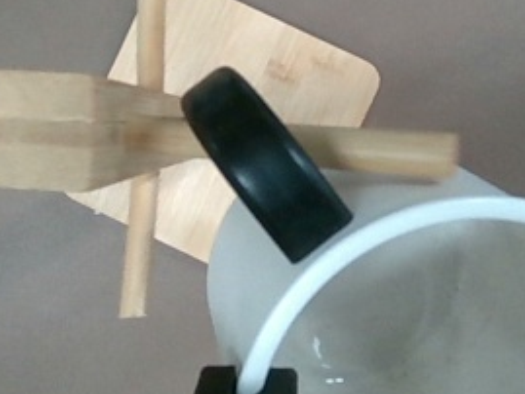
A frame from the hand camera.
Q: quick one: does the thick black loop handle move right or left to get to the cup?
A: right
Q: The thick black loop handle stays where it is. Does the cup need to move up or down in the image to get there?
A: up
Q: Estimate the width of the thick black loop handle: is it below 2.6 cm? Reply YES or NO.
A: YES
